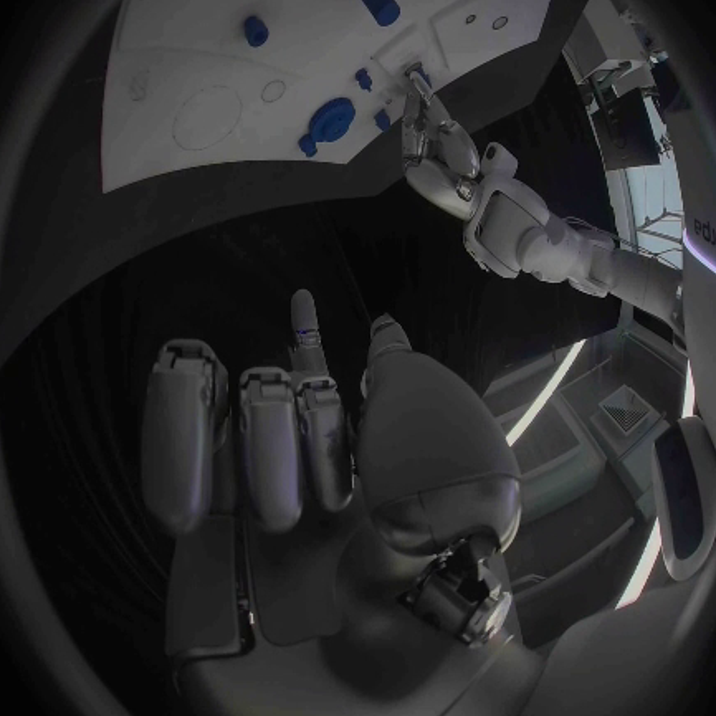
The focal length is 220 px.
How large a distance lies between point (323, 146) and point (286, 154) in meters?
0.062

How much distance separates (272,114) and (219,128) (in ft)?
0.182

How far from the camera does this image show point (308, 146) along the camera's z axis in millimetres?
226

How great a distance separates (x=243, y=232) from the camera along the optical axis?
620mm

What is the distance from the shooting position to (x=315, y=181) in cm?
37.3

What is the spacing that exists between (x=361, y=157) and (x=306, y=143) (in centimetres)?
20.2

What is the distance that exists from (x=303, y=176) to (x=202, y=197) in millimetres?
182

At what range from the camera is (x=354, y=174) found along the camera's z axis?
445 millimetres

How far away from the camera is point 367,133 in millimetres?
291

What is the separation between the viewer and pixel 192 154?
0.449ft

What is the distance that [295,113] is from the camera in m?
0.174

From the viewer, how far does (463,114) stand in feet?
1.139

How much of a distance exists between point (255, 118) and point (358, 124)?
0.557ft

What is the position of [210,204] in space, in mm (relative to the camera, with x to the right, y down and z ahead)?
(-199, -165, 232)

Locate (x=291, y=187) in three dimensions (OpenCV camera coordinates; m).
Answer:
(-0.119, -0.246, 0.344)

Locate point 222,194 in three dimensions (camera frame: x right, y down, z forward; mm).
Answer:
(-182, -174, 231)

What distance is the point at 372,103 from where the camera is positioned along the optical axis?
22.0 cm
